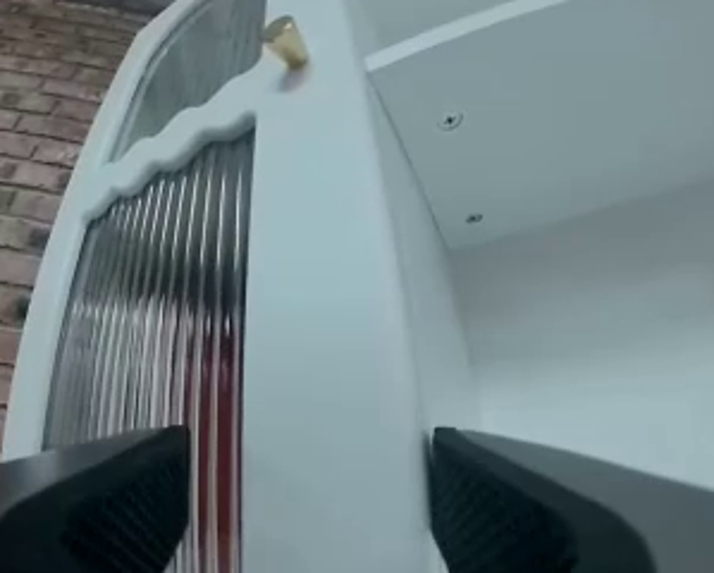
> What's the camera's distance to the small brass knob at <287, 44>? Round it. Don't use digits.
six inches
> What's the camera's distance to the white cabinet door at <256, 359>? Round it. Don't use digits.
five inches
> What's the camera's distance to the spot at <371, 471>? Round it. Don't use digits.
four inches
> What's the camera's distance to the spot at <122, 115>? Round it. Don't use digits.
eleven inches
